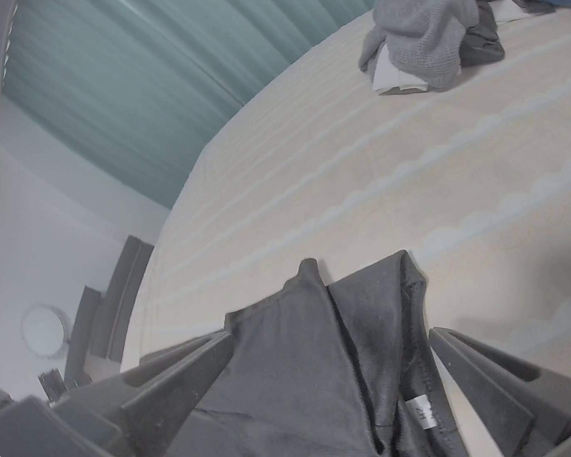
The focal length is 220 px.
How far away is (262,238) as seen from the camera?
289mm

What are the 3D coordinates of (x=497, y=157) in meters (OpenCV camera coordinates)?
(0.157, -0.055, 0.109)

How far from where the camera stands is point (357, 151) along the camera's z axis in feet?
0.752

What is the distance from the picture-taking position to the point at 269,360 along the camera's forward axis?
17.9cm

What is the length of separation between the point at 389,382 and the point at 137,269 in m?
2.419

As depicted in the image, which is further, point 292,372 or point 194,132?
point 194,132

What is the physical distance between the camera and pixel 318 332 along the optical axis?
15.8 centimetres

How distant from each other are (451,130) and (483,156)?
0.046m

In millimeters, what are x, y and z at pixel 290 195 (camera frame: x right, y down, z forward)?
(6, -45, 289)

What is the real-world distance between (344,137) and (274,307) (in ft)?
0.730

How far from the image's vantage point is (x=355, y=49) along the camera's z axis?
426mm

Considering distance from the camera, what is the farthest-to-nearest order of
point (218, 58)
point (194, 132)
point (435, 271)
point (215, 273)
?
point (194, 132), point (218, 58), point (215, 273), point (435, 271)

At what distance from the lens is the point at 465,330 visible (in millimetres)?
90

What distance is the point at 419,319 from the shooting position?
10.9cm

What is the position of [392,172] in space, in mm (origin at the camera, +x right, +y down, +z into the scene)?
(98, -52, 180)

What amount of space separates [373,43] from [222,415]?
0.538 meters

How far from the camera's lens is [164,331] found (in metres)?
0.425

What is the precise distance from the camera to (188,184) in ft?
3.578

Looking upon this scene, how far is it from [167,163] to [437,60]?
2236mm

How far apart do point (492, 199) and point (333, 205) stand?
14.5 centimetres

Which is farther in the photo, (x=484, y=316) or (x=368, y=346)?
(x=368, y=346)

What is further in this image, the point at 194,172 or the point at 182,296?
the point at 194,172

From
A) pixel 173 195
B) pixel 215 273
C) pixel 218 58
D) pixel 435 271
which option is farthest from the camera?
pixel 173 195
